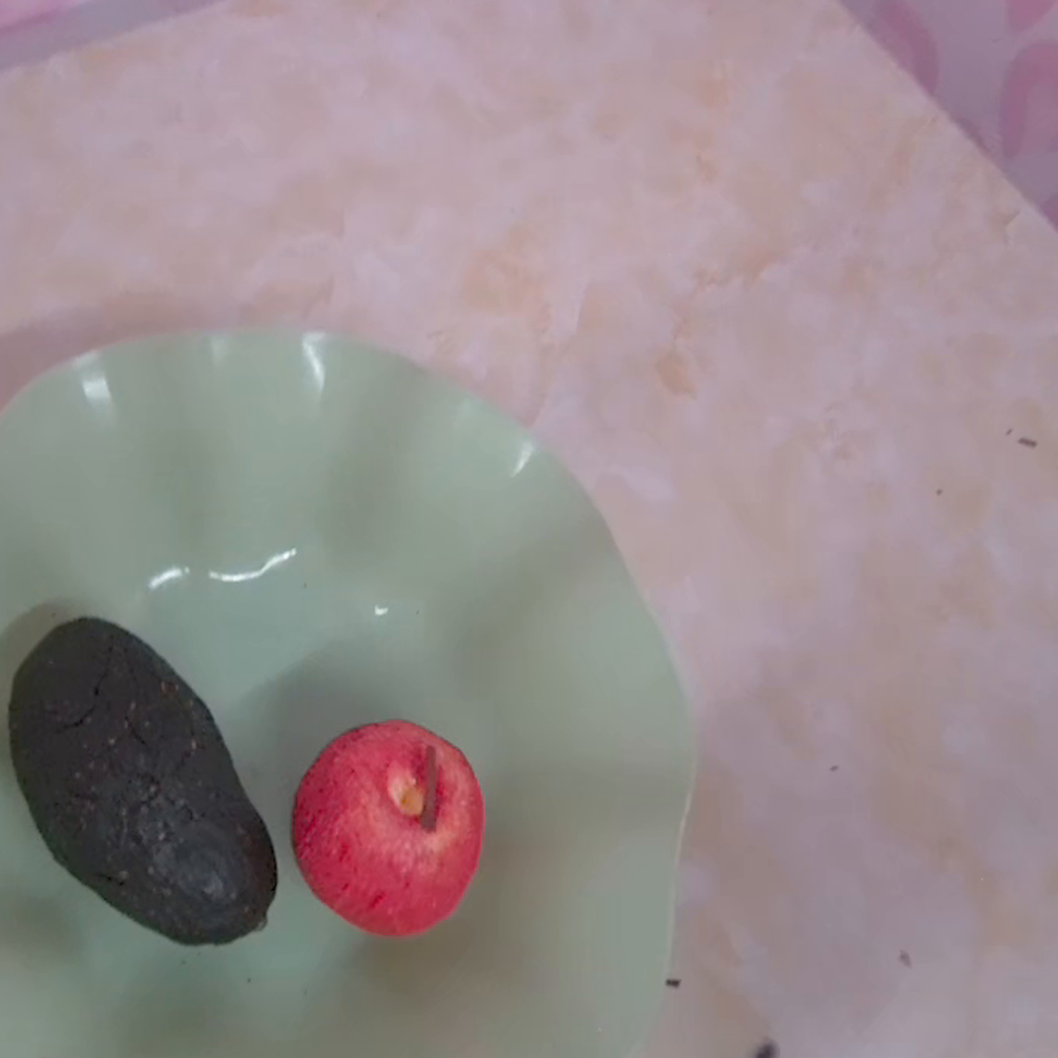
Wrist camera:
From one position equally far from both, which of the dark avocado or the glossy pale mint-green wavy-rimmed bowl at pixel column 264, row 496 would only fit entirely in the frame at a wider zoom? The glossy pale mint-green wavy-rimmed bowl
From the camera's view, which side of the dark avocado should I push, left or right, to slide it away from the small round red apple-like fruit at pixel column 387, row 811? Right
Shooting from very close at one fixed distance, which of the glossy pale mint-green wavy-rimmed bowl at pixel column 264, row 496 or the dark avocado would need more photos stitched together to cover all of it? The glossy pale mint-green wavy-rimmed bowl
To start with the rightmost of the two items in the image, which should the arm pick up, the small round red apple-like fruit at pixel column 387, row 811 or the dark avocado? The small round red apple-like fruit
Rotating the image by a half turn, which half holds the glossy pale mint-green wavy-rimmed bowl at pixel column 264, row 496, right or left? Right
